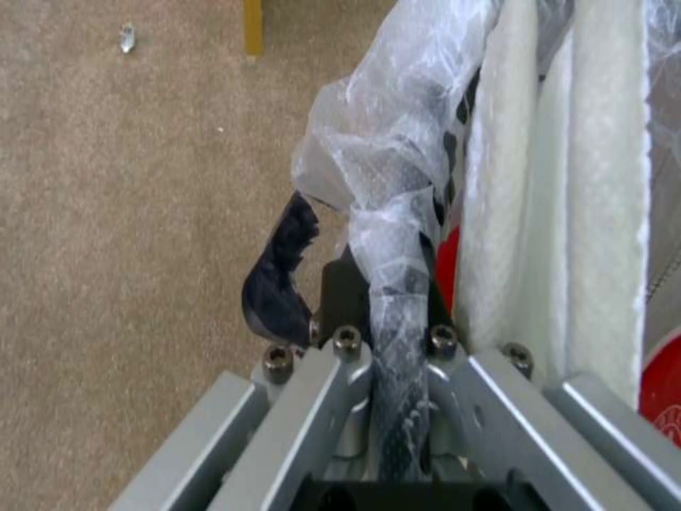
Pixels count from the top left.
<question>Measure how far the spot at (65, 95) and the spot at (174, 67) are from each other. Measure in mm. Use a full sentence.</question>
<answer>The direct distance between the spot at (65, 95) and the spot at (174, 67) works out to 138 millimeters.</answer>
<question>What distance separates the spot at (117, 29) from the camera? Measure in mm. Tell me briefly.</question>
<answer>The depth of the spot at (117, 29) is 493 millimeters.</answer>
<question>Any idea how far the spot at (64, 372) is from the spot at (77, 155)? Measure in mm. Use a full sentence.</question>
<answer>Between the spot at (64, 372) and the spot at (77, 155), the distance is 204 millimeters.</answer>
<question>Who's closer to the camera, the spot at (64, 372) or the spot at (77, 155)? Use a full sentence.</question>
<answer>From the camera's viewpoint, the closer of the spot at (64, 372) and the spot at (77, 155) is the spot at (64, 372).</answer>
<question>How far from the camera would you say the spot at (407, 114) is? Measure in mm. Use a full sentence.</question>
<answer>The estimated depth of the spot at (407, 114) from the camera is 121 millimeters.</answer>
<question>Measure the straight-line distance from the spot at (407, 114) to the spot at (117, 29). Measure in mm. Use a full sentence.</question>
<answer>A straight line from the spot at (407, 114) to the spot at (117, 29) would be 548 millimeters long.</answer>
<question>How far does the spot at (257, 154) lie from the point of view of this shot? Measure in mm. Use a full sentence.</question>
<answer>From the lens, the spot at (257, 154) is about 477 millimeters away.</answer>
